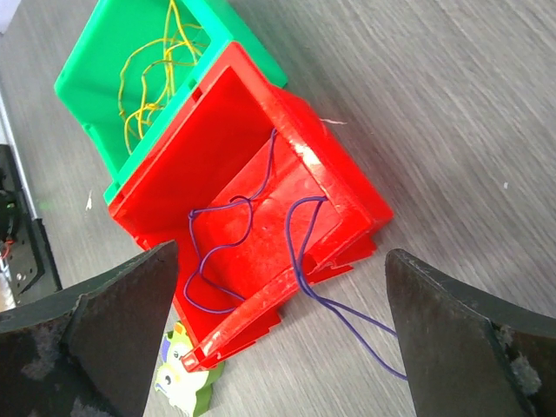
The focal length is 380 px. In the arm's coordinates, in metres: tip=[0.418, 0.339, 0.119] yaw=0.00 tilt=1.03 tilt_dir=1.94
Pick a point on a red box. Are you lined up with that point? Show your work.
Red box: pixel (202, 167)
Spot straight below the gripper: (309, 249)
Gap right in the image ≈ -0.102 m
Gap up in the image ≈ 0.051 m
Image right, in the arm's axes = (cos(yaw), sin(yaw)) = (cos(0.00), sin(0.00)) = (1.000, 0.000)
Image up, in the arm's axes = (-sin(yaw), cos(yaw)) = (0.000, 1.000)
Move = gap right · image right + gap up · image up = -0.102 · (1.000, 0.000) + 0.051 · (0.000, 1.000) = (-0.102, 0.051) m
New position = tip + move = (0.418, 0.339) + (-0.102, 0.051) = (0.316, 0.390) m
Distance to move = √((-0.102)² + 0.051²) = 0.114 m
Lined up (within 0.02 m)? 0.114 ≥ 0.02, so no
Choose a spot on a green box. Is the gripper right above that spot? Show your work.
Green box: pixel (125, 23)
Spot straight below the gripper: (309, 249)
Gap right in the image ≈ -0.155 m
Gap up in the image ≈ 0.156 m
Image right, in the arm's axes = (cos(yaw), sin(yaw)) = (cos(0.00), sin(0.00)) = (1.000, 0.000)
Image up, in the arm's axes = (-sin(yaw), cos(yaw)) = (0.000, 1.000)
Move = gap right · image right + gap up · image up = -0.155 · (1.000, 0.000) + 0.156 · (0.000, 1.000) = (-0.155, 0.156) m
New position = tip + move = (0.418, 0.339) + (-0.155, 0.156) = (0.263, 0.495) m
Distance to move = √((-0.155)² + 0.156²) = 0.220 m
Lined up (within 0.02 m)? 0.220 ≥ 0.02, so no
